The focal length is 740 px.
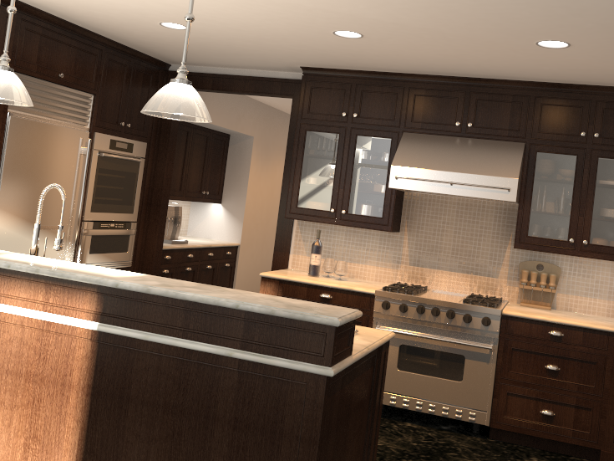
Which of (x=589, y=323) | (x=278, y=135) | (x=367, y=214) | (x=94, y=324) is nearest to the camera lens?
(x=94, y=324)

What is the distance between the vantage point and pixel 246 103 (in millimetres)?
8317

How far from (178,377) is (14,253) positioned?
114 cm

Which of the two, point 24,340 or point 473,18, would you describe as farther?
point 473,18

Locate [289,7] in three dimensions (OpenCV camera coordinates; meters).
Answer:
(-0.10, -1.27, 4.16)

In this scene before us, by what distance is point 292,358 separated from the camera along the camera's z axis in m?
2.82

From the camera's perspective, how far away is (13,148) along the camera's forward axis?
505 cm

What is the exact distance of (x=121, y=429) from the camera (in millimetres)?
3074

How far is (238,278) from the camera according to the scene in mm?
8758

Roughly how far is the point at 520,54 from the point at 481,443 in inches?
104

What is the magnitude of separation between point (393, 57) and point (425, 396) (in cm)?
243

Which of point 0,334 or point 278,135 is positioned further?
point 278,135

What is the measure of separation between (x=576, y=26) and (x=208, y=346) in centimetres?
251

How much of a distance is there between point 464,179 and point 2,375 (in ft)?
10.9

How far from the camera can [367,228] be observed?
5.83 m

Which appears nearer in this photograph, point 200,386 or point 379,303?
point 200,386

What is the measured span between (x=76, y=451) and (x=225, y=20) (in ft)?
9.04

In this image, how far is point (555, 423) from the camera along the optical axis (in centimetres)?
509

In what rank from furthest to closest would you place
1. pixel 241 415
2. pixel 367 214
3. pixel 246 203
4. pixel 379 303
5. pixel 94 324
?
1. pixel 246 203
2. pixel 367 214
3. pixel 379 303
4. pixel 94 324
5. pixel 241 415

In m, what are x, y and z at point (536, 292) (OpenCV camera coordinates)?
(1.76, 0.47, 5.63)

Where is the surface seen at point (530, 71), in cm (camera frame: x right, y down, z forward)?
(156, -111, 505)

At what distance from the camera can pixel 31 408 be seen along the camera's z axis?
10.6ft

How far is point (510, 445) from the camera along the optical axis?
204 inches
